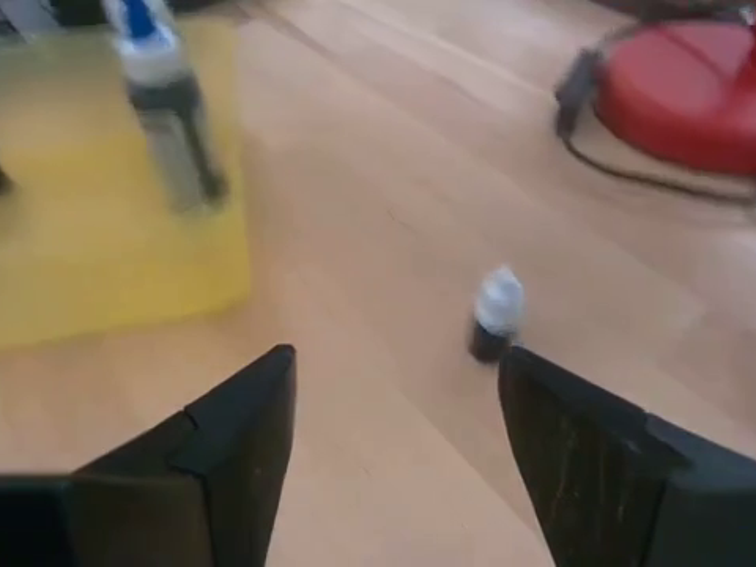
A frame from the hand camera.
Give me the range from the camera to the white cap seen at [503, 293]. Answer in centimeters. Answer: 19 centimeters.
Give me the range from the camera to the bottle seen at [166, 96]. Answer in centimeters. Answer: 23 centimeters.
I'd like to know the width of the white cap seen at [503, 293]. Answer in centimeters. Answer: 2 centimeters.
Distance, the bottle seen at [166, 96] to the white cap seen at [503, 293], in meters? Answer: 0.17 meters.
